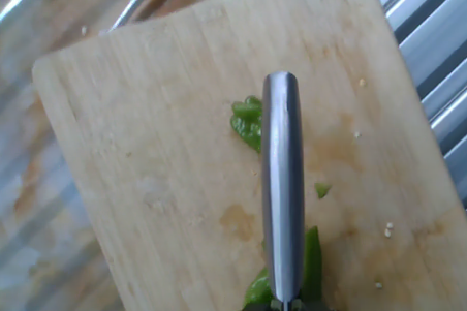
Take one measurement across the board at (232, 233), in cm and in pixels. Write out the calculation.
True span ≈ 23.6 cm
Edges: (115, 281), (438, 151)
Span in pixels = √((438 − 115)² + (281 − 151)²) = 348 px
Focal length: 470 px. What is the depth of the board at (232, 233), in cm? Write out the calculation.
Depth = focal length × true span / span in pixels = 470 × 23.6 / 348 = 31.9 cm
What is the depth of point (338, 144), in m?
0.317
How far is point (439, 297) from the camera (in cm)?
31.8
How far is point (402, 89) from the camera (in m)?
0.317
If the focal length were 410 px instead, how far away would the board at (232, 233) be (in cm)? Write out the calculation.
Depth = focal length × true span / span in pixels = 410 × 23.6 / 348 = 27.8 cm
